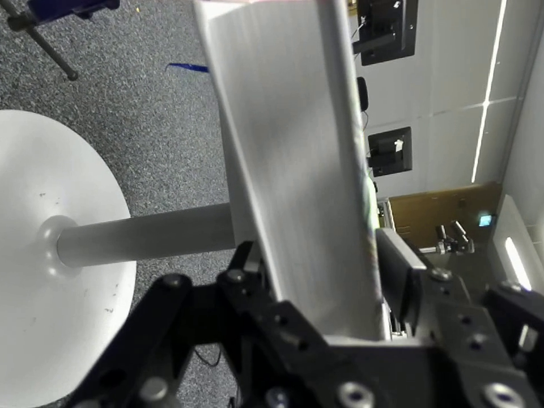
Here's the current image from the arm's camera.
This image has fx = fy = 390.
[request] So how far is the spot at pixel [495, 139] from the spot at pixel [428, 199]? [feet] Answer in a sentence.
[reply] It's about 4.2 feet.
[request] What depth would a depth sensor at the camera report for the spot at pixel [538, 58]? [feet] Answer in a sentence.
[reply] That's 15.7 feet.
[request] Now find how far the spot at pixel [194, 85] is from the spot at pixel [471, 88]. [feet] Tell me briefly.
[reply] Roughly 14.4 feet.
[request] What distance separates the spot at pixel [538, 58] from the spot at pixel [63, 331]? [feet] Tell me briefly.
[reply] About 18.6 feet apart.
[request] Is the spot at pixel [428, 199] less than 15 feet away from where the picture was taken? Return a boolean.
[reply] false
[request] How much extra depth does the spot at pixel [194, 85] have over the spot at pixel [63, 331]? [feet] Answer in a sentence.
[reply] The spot at pixel [194, 85] is farther by 3.7 feet.
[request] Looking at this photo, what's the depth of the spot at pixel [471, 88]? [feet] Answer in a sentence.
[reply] The camera is 16.9 feet from the spot at pixel [471, 88].
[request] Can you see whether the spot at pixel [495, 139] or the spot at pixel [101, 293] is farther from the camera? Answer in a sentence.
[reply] I'd go with the spot at pixel [495, 139].
